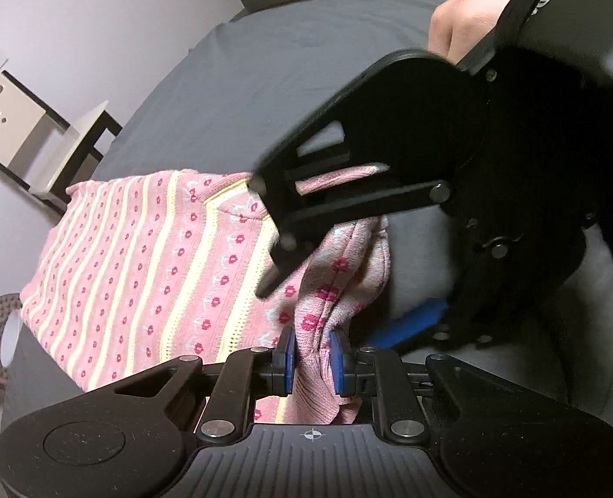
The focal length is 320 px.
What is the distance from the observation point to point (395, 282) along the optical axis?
221 millimetres

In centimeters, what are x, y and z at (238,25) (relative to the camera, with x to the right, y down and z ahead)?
(-17.5, -57.2, 66.8)

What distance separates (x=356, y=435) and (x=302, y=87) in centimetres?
42.4

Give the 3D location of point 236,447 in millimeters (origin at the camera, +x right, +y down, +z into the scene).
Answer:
(-15, 41, 57)

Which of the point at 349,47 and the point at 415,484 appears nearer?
the point at 415,484

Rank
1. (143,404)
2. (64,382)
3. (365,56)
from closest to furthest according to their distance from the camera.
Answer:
(143,404)
(64,382)
(365,56)

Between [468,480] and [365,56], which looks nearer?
[468,480]

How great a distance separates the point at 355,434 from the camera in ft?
0.202

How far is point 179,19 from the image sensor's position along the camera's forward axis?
1670 mm

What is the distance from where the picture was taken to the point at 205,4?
71.96 inches

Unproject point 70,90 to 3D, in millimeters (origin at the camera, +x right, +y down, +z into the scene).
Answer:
(-1222, -829, 1187)

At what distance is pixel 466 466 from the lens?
0.045 metres

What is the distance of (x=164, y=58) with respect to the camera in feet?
5.503

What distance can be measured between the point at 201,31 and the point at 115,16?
0.743 metres

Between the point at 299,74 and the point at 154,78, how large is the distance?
1.753 metres

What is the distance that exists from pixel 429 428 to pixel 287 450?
0.032 meters

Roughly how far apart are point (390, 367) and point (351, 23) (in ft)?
1.917

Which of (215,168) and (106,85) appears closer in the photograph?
(215,168)

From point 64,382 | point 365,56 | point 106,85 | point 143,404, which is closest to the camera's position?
point 143,404

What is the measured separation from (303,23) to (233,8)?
7.454 feet

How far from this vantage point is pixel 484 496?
37 millimetres

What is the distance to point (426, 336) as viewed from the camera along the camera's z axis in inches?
7.38

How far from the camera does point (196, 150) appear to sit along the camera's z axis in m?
0.408
